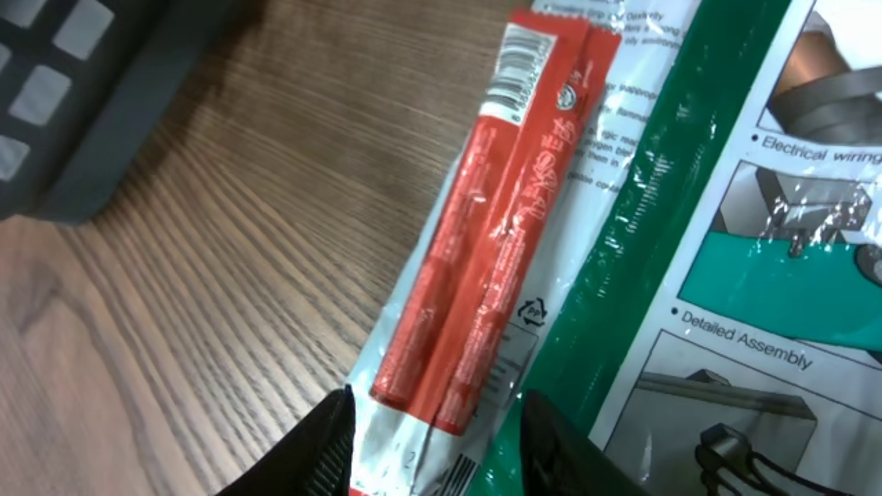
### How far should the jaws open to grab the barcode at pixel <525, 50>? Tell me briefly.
Maybe 1.3 cm.

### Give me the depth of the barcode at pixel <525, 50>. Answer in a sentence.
It's 13.0 cm away.

